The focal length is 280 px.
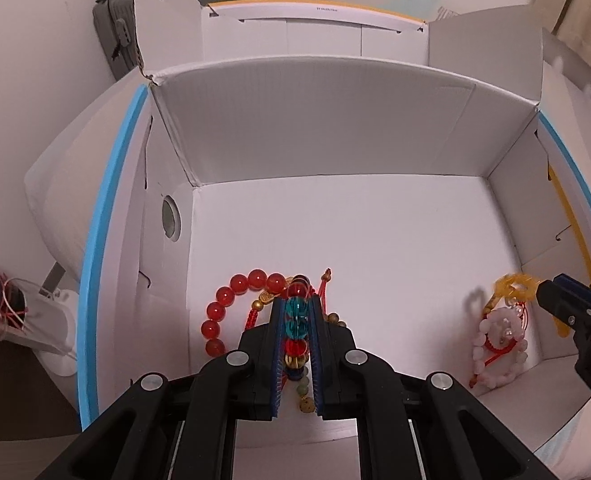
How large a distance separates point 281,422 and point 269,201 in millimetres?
179

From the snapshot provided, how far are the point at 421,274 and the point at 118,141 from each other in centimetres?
23.4

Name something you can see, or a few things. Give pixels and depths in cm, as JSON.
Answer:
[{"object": "matte white corrugated box", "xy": [342, 135], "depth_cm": 20.8}]

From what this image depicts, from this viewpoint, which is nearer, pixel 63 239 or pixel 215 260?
pixel 215 260

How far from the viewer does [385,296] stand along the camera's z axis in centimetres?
20.6

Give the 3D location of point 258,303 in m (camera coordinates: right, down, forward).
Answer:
(-0.026, 0.046, 0.194)

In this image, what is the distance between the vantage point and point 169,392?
0.06m

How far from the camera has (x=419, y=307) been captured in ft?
0.67

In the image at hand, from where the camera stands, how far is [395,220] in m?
0.24

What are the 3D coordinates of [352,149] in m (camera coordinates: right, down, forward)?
(0.049, -0.077, 0.224)

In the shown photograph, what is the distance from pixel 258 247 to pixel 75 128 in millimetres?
383

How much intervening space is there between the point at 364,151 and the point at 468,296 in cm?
15.8

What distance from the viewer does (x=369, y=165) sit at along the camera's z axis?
0.24 meters

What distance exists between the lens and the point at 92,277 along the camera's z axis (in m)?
0.09

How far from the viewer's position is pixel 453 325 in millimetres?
196

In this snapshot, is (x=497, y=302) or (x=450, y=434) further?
(x=497, y=302)

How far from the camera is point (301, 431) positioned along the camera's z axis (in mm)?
161

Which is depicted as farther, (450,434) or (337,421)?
(337,421)
